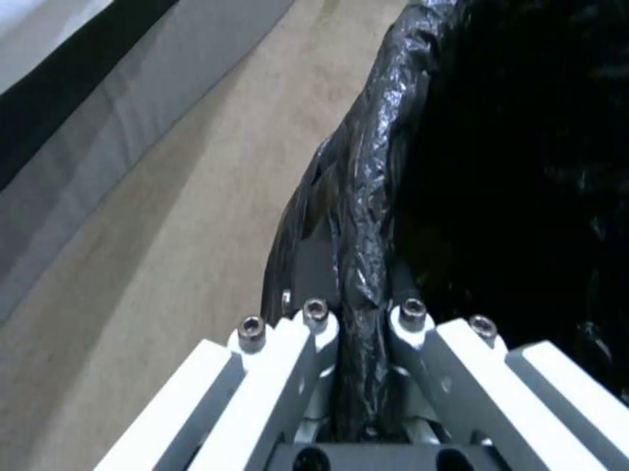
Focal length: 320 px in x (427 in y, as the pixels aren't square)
What's the z-distance of the spot at <382, 27> from the camera? (in cm) -> About 95.0 centimetres
Can you tell how far the spot at <242, 252> is from the camera? (in cm) -> About 55.9 centimetres
Measure the spot at <242, 252> to the spot at <603, 329>, straight line. (in cm) -> About 47.3 centimetres
Find the depth of the spot at <168, 36>. (in cm) -> About 58.8 centimetres
What distance is the spot at <603, 329> from the camera at? (in cm) -> About 20.7 centimetres
